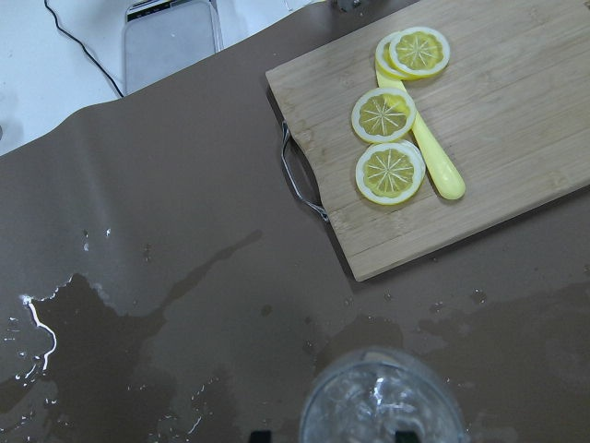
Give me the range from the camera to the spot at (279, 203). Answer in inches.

Roughly 16.3 inches from the viewpoint.

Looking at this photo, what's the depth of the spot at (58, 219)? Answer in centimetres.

Somewhere near 46.3 centimetres.

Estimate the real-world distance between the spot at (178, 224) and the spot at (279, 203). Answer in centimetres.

Roughly 10.6 centimetres.

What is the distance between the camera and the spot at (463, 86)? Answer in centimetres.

39.6 centimetres from the camera.

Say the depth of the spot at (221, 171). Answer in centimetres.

Depth: 44.0 centimetres.

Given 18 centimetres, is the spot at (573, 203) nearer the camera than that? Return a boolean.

false

